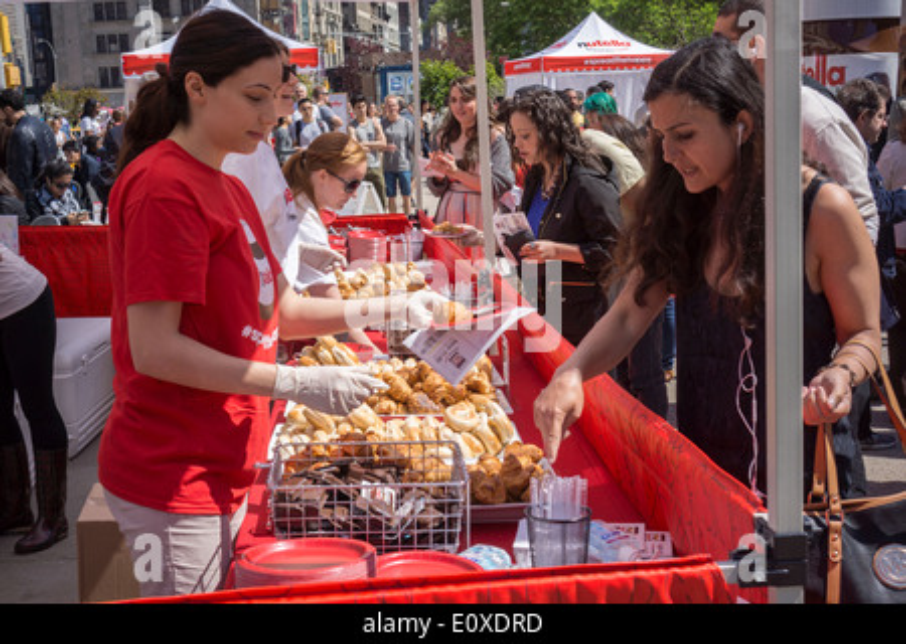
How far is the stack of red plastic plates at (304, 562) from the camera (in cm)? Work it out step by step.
Opposite edges: (232, 566), (377, 556)
Actual span ≈ 23.8 cm
Span in pixels = √((377 − 232)² + (566 − 556)²) = 145 px
Focal length ≈ 970 px
Distance = focal length × actual span / span in pixels = 970 × 23.8 / 145 = 159.2 cm
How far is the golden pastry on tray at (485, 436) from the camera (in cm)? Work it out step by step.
Opposite edges: (478, 420), (501, 449)
Actual span ≈ 10.9 cm
Span in pixels = √((501 − 478)² + (449 − 420)²) = 37 px
Distance = focal length × actual span / span in pixels = 970 × 10.9 / 37 = 285.8 cm
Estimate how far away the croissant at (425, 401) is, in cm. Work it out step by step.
Opposite edges: (412, 391), (438, 414)
Actual span ≈ 11.3 cm
Span in pixels = √((438 − 412)² + (414 − 391)²) = 35 px
Distance = focal length × actual span / span in pixels = 970 × 11.3 / 35 = 313.2 cm
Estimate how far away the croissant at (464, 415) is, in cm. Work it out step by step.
Opposite edges: (443, 417), (480, 417)
Actual span ≈ 11.1 cm
Span in pixels = 480 − 443 = 37 px
Distance = focal length × actual span / span in pixels = 970 × 11.1 / 37 = 291.0 cm
